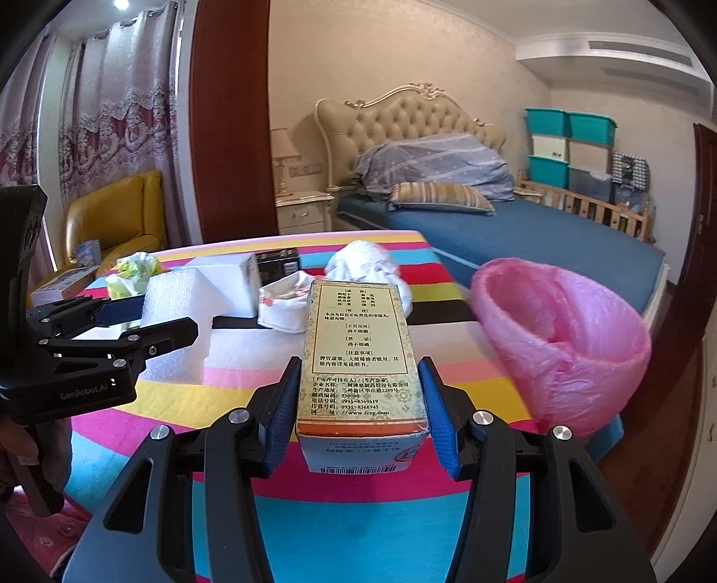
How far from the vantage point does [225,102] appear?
2.095 ft

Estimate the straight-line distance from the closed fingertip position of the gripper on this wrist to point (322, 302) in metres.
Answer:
0.043

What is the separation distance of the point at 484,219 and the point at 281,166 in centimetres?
140.9

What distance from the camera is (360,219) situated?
1.723 meters

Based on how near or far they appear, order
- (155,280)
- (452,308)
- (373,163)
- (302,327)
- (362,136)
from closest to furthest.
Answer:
(155,280), (302,327), (452,308), (373,163), (362,136)

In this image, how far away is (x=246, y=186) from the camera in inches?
31.44

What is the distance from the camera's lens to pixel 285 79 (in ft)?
5.127

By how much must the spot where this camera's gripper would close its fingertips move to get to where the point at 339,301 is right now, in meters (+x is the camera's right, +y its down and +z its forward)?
(-0.012, -0.034, 0.019)

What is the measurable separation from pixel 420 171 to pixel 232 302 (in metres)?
1.715

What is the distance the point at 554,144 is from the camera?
2.294 meters

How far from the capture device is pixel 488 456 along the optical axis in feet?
0.191

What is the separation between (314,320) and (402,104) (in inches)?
95.09

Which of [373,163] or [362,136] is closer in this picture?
[373,163]

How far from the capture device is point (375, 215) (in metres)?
1.545

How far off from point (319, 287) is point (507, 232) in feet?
3.689

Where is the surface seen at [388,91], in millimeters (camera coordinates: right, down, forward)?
(236, -1762, 1892)

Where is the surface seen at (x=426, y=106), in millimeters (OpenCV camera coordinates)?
(580, -1673, 1963)

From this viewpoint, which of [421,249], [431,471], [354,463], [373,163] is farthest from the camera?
[373,163]

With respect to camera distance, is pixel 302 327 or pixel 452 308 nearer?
pixel 302 327

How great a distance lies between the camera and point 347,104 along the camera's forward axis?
178.9cm

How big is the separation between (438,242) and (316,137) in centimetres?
142.3

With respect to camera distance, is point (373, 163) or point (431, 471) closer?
point (431, 471)

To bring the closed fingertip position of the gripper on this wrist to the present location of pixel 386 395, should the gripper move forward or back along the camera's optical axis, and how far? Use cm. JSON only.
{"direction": "back", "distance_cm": 2.5}

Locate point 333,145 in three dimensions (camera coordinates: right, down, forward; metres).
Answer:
(-0.208, -1.133, 1.861)

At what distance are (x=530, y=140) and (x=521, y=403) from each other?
152.46 inches

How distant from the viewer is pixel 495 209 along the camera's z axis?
1.507 meters

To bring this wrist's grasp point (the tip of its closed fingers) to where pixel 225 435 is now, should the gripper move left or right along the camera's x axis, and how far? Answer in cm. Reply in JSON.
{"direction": "left", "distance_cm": 4.0}
